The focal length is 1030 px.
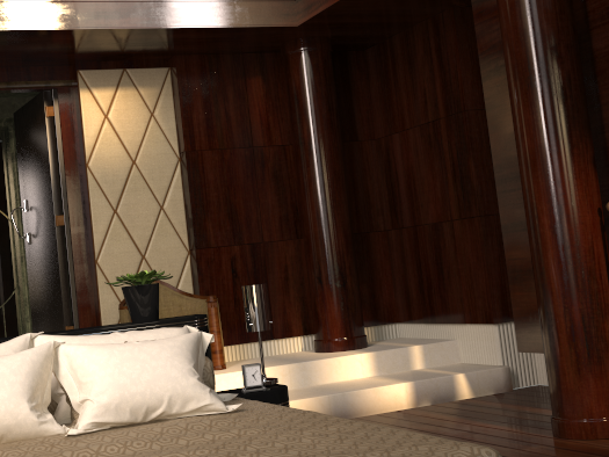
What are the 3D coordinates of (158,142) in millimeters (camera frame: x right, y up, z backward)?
(-910, 538, -6342)

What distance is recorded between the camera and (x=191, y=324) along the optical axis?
13.2 ft

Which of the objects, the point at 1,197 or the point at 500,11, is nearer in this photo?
the point at 500,11

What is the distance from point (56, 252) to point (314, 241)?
1585 millimetres

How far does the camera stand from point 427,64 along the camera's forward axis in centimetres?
625

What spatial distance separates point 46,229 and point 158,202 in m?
0.73

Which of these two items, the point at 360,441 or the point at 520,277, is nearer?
the point at 360,441

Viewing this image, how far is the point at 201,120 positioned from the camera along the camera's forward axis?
6.38m

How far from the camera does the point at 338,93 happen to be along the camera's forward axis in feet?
22.3

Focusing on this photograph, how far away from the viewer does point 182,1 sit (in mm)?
5694

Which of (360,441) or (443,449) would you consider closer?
(443,449)

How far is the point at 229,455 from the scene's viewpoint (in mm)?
2425

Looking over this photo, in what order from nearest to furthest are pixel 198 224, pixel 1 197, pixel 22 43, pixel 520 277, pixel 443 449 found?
pixel 443 449 → pixel 520 277 → pixel 22 43 → pixel 198 224 → pixel 1 197

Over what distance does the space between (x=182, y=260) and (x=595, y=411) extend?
2.87 meters

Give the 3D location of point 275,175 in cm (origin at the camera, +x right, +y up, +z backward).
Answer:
(-19, 34, -657)

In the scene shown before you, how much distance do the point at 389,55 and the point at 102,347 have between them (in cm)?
392

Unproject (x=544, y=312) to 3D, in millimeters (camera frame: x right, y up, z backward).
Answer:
(990, -346, -4388)

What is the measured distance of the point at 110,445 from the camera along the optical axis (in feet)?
8.82

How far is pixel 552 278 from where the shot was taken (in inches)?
171

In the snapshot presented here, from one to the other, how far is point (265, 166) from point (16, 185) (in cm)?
221

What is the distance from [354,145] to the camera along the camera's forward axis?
6.83 metres

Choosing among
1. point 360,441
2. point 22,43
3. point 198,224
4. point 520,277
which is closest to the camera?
point 360,441

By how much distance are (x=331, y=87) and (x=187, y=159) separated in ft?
3.27
